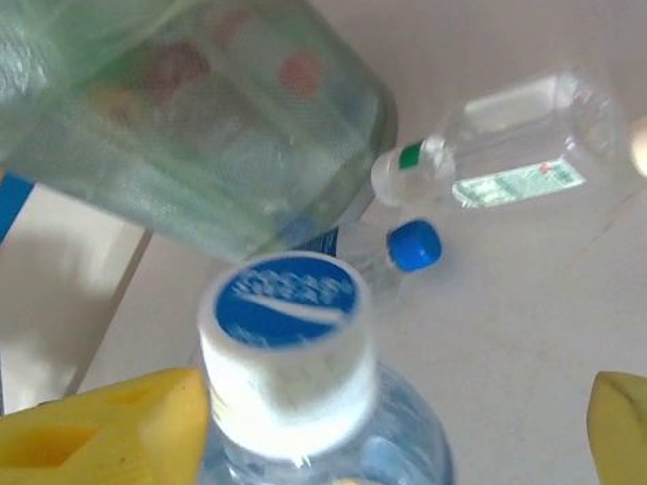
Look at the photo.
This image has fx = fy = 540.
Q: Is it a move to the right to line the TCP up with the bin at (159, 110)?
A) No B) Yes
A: A
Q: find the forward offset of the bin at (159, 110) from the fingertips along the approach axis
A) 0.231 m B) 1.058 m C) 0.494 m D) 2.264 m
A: A
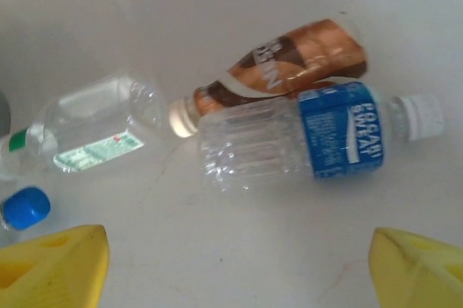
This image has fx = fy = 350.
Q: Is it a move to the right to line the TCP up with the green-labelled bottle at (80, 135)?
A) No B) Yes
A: A
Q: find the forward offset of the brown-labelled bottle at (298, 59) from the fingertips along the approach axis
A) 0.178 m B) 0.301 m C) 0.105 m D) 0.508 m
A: A
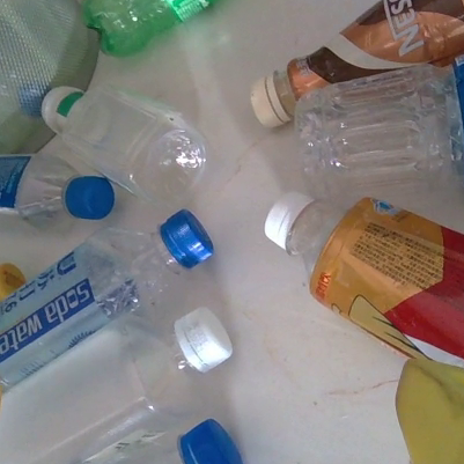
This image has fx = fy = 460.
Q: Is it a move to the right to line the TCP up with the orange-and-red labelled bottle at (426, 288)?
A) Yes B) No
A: A
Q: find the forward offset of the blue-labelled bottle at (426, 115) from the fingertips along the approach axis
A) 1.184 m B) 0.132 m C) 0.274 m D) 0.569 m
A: B
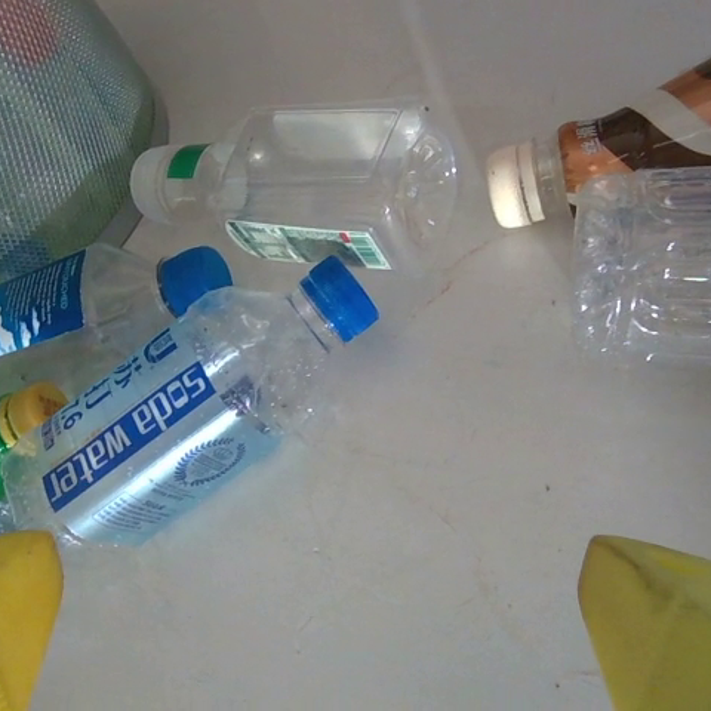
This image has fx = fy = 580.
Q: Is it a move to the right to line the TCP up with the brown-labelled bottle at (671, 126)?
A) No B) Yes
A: B
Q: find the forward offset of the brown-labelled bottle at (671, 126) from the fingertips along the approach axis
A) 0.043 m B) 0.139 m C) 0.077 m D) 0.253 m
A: B
